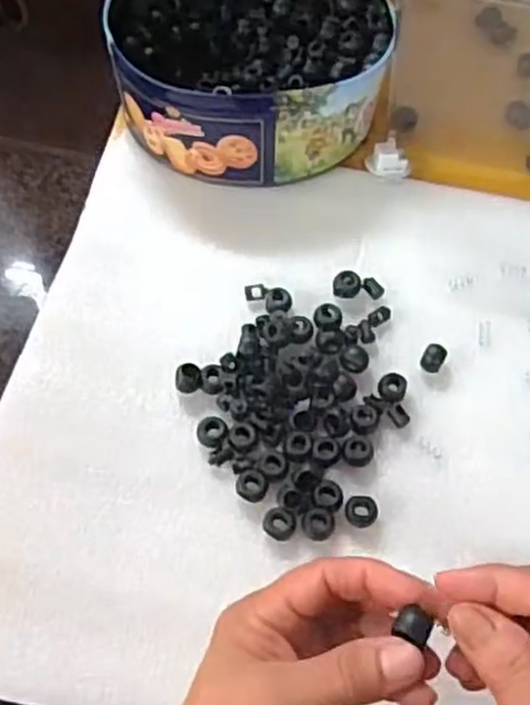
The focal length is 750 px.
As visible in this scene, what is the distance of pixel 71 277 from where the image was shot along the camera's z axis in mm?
470

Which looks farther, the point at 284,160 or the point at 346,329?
the point at 284,160

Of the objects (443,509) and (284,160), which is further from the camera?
(284,160)

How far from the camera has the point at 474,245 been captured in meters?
0.502

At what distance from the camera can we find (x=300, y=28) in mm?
539

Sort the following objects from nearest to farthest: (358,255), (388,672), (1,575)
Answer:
(388,672) → (1,575) → (358,255)

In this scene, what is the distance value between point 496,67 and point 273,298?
286mm

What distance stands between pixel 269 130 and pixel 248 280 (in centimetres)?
9.8

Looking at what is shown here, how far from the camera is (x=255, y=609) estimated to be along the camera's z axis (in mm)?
307

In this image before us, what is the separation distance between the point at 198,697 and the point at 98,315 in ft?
0.799

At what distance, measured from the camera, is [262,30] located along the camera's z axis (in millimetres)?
547

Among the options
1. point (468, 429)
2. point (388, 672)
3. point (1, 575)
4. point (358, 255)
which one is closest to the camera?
point (388, 672)

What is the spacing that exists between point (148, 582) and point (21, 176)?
934 millimetres

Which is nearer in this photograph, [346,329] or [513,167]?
[346,329]

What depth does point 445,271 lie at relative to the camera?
0.491 meters

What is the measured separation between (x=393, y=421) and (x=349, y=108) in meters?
0.212

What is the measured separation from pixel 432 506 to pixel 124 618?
0.177m

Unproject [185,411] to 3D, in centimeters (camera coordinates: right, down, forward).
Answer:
(-4.7, 3.5, 44.2)

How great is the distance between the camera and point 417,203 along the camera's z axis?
518 mm

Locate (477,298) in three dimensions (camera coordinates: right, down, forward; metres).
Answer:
(0.138, -0.035, 0.481)

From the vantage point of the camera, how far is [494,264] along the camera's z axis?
1.618 ft

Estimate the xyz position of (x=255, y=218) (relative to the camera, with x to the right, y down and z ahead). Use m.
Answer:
(-0.007, -0.091, 0.510)

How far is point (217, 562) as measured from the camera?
1.326ft
